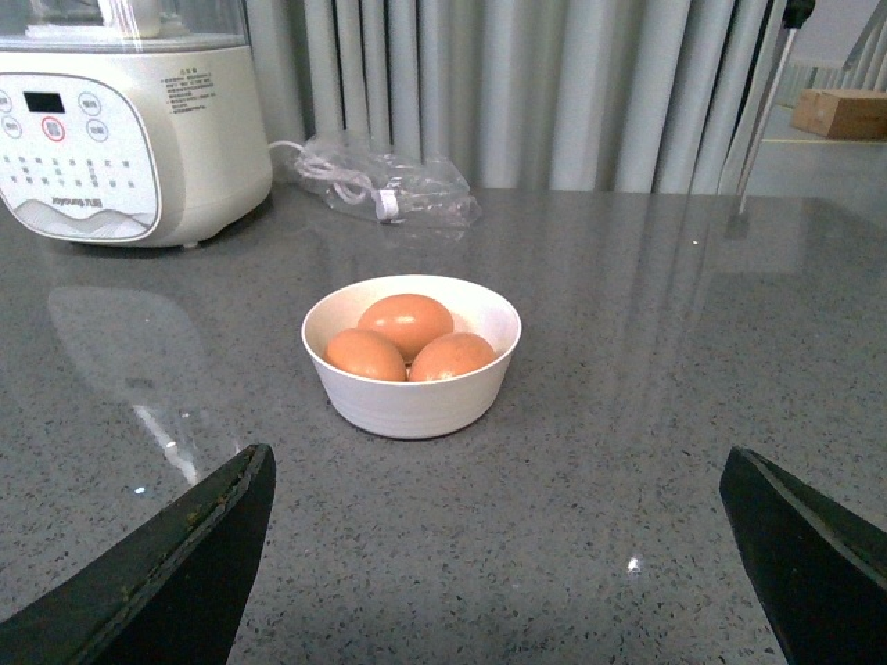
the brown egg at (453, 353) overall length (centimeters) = 4
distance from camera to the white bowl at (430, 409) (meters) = 0.27
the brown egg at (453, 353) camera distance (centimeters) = 28
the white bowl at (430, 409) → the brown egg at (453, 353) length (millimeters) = 32
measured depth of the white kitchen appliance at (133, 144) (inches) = 17
